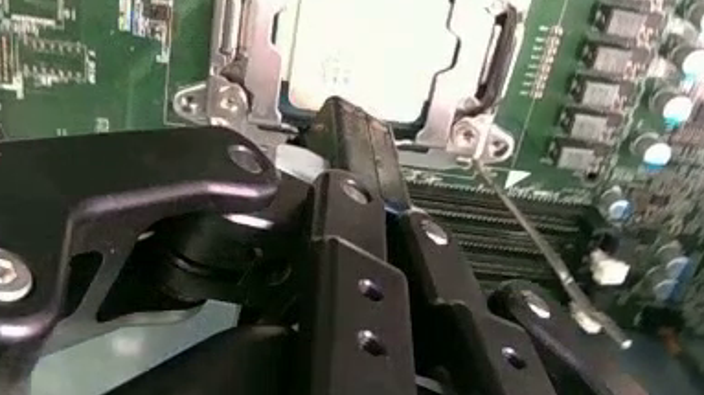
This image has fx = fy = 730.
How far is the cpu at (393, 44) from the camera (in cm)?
19.8
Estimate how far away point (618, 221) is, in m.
0.233
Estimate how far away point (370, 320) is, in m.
0.086
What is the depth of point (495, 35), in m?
0.199
